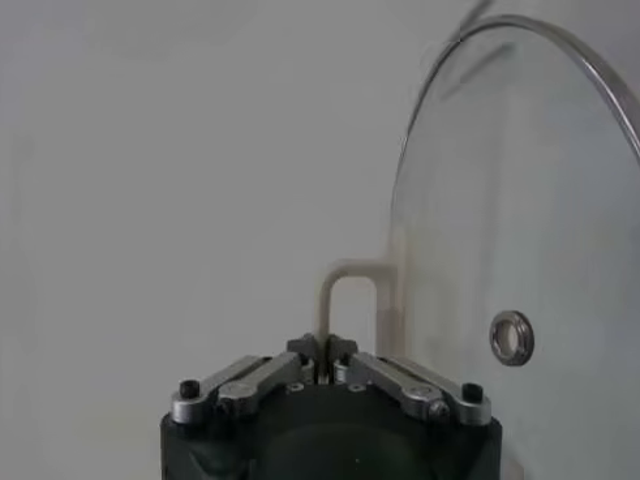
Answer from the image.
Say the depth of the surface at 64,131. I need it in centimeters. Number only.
49.7

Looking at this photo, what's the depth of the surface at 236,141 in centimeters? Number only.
49.3

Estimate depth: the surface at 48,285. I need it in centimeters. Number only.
49.4

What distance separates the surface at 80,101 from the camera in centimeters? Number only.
49.7

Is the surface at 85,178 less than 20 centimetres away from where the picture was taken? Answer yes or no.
No.

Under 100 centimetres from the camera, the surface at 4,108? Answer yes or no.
Yes.

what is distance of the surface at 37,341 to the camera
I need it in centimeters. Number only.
49.3

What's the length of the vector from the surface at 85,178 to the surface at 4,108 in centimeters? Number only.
13.8

